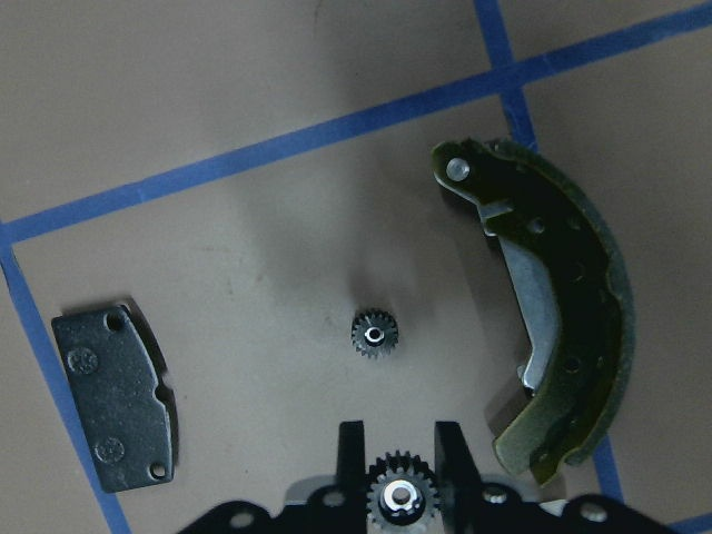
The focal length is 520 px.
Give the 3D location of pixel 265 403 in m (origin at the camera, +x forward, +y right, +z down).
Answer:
(0.250, -0.045, 0.065)

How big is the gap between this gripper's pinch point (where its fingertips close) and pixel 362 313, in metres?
0.09

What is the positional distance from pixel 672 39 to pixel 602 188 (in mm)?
68

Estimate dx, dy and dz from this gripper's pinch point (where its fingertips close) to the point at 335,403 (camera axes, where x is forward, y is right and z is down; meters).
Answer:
(0.090, -0.024, 0.008)

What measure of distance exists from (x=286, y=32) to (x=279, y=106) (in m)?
0.03

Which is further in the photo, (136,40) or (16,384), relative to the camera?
(16,384)

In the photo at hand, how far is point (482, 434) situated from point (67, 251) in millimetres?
214

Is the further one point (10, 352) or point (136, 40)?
point (10, 352)

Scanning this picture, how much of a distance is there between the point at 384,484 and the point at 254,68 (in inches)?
6.88

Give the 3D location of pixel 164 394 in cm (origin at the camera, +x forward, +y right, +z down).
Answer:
(24.7, -9.3, 6.0)

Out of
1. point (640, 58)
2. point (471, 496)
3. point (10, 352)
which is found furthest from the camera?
point (10, 352)

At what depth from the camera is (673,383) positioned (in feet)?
0.81

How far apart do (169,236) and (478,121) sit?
148 mm

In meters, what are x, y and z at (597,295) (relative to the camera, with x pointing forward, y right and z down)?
(0.216, 0.100, 0.011)

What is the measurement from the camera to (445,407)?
250 mm

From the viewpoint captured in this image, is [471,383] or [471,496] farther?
[471,383]

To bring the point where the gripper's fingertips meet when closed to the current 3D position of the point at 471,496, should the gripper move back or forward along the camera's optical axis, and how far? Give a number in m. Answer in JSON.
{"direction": "back", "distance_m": 0.045}

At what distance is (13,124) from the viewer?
0.748ft

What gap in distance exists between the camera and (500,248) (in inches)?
9.27

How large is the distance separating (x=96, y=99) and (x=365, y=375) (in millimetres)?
174

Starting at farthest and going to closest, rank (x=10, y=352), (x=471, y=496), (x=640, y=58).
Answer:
(x=10, y=352), (x=640, y=58), (x=471, y=496)

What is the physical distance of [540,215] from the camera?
21.4 centimetres

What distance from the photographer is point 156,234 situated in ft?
0.77

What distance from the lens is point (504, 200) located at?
21.4 centimetres

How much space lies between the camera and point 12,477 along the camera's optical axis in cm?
25.8

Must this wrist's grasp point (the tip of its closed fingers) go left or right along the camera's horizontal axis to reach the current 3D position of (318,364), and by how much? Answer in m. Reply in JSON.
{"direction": "left", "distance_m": 0.032}

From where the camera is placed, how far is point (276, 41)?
221 mm
